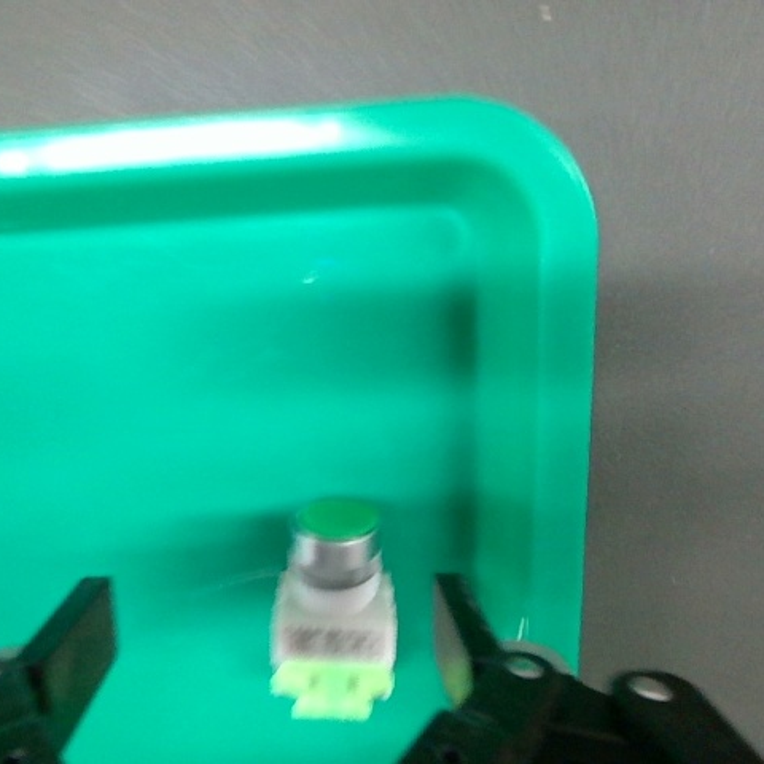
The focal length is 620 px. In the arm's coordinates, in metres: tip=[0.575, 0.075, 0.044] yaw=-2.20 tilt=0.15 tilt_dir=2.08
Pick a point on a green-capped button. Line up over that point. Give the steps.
Green-capped button: pixel (338, 615)
Spot straight below the gripper: (286, 566)
Offset right in the picture ≈ 0.016 m
Offset up in the picture ≈ -0.012 m
Picture right, in the arm's axes = (cos(yaw), sin(yaw)) = (cos(-2.20), sin(-2.20)) = (-0.589, -0.808)
Picture up, in the arm's axes = (-sin(yaw), cos(yaw)) = (0.808, -0.589)
Move = offset right × picture right + offset up × picture up = 0.016 × (-0.589, -0.808) + (-0.012) × (0.808, -0.589) = (-0.019, -0.006) m
Target = tip + move = (0.575, 0.075) + (-0.019, -0.006) = (0.556, 0.069) m
Length of the move = √((-0.019)² + (-0.006)²) = 0.01992 m
Lined up before the move (within 0.02 m)? 0.01992 < 0.02, so yes
